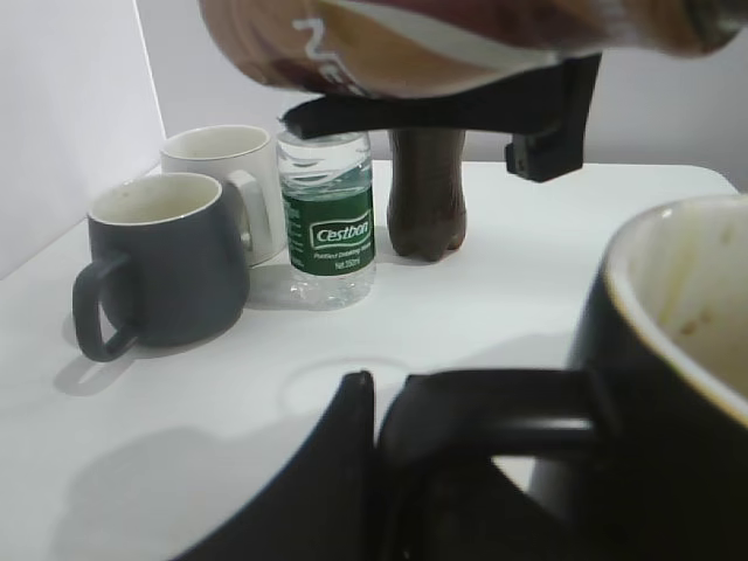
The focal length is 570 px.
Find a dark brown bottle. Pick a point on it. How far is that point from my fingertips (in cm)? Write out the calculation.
Where the fingertips would meet: pixel (387, 429), depth ≈ 12.0 cm
Dark brown bottle: pixel (427, 193), depth ≈ 40.4 cm
Forward = object depth - fingertip depth = 40.4 - 12.0 = 28.4 cm
Right of the fingertips ≈ 3.4 cm
Down from the fingertips ≈ -8.2 cm
Total distance = sqrt(forward^2 + right^2 + down^2) = sqrt(28.4^2 + 3.4^2 + (-8.2)^2) = 29.8 cm
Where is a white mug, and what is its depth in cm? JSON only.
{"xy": [260, 189], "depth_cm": 39.9}
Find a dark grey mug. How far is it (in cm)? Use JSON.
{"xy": [158, 263], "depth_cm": 31.5}
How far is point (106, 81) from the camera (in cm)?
55.2
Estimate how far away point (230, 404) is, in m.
0.305
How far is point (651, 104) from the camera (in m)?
0.584
